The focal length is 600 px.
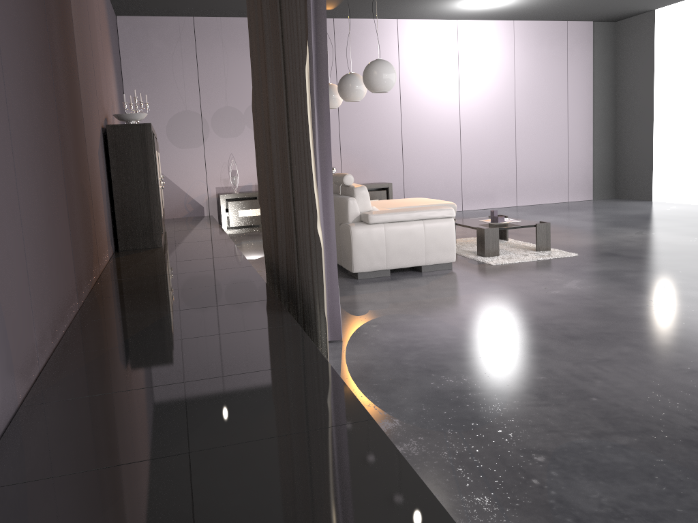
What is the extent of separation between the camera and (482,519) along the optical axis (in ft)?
5.55

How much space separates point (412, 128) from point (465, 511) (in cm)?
806

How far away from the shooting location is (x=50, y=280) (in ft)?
8.29

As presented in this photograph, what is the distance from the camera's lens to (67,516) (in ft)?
4.22

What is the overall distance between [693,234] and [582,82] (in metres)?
4.61

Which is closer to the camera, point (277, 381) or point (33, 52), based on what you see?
point (277, 381)

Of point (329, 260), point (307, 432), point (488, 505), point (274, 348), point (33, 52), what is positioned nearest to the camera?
point (307, 432)

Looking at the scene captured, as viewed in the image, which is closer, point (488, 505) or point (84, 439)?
point (84, 439)

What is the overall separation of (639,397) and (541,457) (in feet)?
2.26

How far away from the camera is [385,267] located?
499 centimetres

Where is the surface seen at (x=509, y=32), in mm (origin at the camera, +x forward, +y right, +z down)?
(9681, 2574, -3200)

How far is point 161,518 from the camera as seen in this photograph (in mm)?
1261

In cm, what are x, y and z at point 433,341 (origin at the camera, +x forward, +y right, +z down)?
(327, 46, 60)

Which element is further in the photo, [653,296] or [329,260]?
[653,296]

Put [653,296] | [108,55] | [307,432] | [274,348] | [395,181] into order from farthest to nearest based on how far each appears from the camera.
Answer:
[395,181], [108,55], [653,296], [274,348], [307,432]

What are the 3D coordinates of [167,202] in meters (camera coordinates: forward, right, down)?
(8.48, -2.55, -0.41)

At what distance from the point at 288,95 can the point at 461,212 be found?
266 inches

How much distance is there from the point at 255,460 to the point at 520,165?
363 inches

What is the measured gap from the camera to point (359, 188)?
5119 millimetres

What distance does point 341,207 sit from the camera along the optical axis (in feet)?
16.7

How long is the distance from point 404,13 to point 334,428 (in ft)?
26.6

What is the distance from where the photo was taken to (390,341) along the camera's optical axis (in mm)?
3307

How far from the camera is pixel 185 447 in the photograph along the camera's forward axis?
157cm
